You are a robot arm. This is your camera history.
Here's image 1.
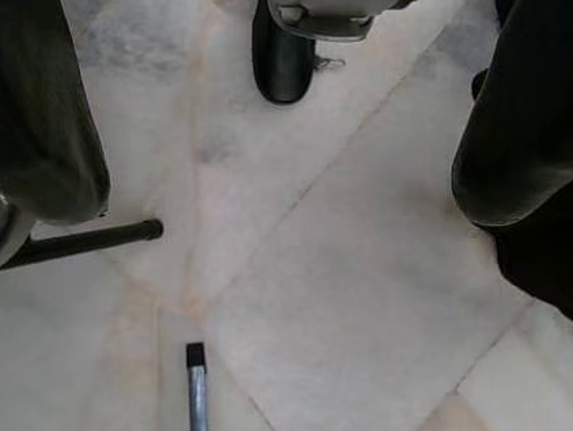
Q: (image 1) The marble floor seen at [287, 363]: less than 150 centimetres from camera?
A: yes
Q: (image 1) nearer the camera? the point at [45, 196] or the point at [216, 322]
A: Between the point at [45, 196] and the point at [216, 322], the lens is nearest to the point at [45, 196].
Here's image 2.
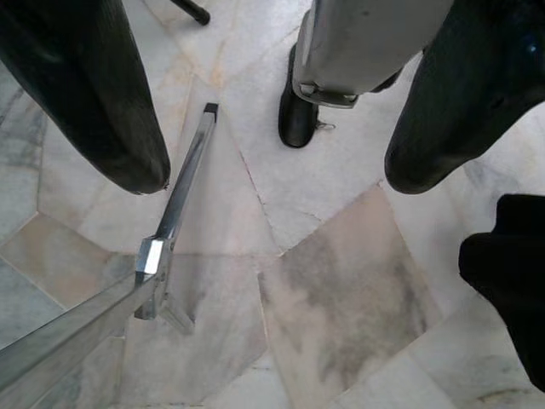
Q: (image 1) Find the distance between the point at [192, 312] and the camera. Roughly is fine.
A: Looking through the camera, the point at [192, 312] is about 63 centimetres away.
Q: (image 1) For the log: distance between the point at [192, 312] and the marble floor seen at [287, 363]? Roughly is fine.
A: In the real scene, the point at [192, 312] and the marble floor seen at [287, 363] are separated by 13 centimetres, point to point.
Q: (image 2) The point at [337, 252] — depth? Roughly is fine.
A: The point at [337, 252] sits 64 centimetres from the camera.
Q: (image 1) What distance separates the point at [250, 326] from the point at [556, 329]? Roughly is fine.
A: The point at [250, 326] and the point at [556, 329] are 39 centimetres apart.
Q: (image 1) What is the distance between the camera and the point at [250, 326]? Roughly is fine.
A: Looking through the camera, the point at [250, 326] is about 64 centimetres away.
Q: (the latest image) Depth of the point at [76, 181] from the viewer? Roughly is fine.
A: The z-distance from the camera to the point at [76, 181] is 61 centimetres.
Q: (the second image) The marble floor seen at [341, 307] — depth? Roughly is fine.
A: The distance from the camera to the marble floor seen at [341, 307] comes out to 65 centimetres.
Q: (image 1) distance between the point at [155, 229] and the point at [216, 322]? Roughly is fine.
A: The distance from the point at [155, 229] to the point at [216, 322] is 13 centimetres.
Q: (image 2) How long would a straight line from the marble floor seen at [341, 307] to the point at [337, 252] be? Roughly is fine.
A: A string stretched from the marble floor seen at [341, 307] to the point at [337, 252] would measure 11 centimetres.
